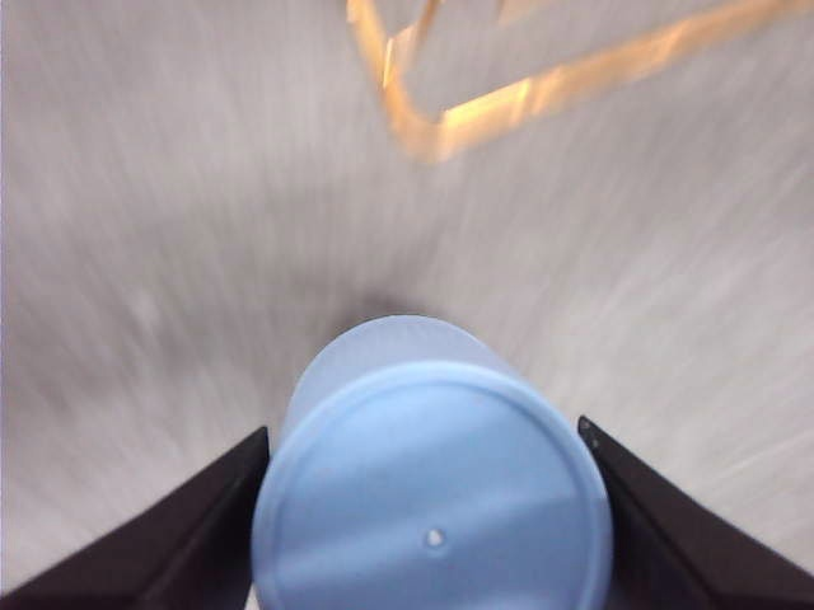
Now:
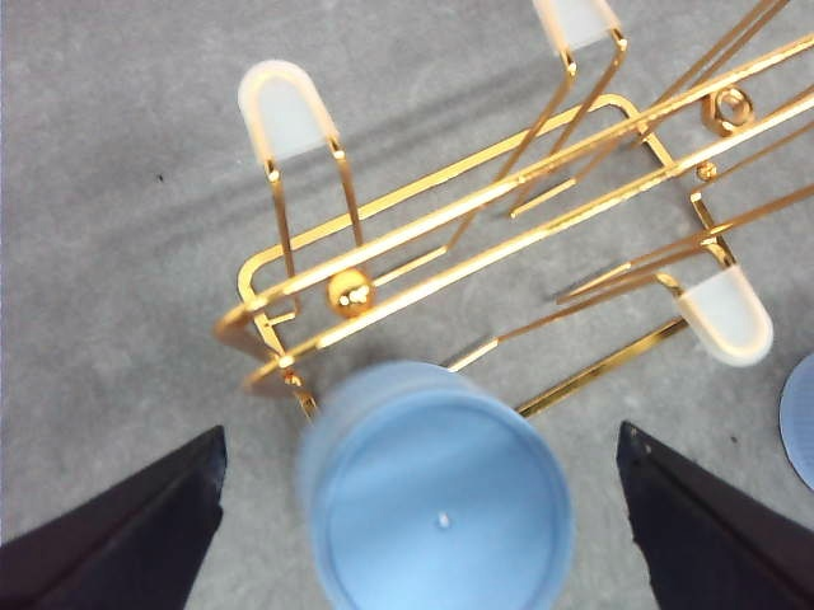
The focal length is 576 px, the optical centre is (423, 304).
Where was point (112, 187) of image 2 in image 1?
out of view
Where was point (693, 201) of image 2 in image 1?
out of view
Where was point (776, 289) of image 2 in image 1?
out of view
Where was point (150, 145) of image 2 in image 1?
out of view
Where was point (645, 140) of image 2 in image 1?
out of view
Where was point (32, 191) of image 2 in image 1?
out of view
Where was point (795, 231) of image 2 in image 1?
out of view
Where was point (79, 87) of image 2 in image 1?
out of view
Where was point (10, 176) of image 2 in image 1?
out of view
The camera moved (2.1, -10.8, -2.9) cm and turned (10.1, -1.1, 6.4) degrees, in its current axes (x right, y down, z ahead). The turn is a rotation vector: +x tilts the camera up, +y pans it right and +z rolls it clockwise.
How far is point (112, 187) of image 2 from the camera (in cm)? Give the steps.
Match in image 1: out of view, so can't triangulate
Estimated depth: about 28.2 cm
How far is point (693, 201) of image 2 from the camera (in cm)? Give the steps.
Match in image 1: out of view, so can't triangulate
Estimated depth: about 31.9 cm
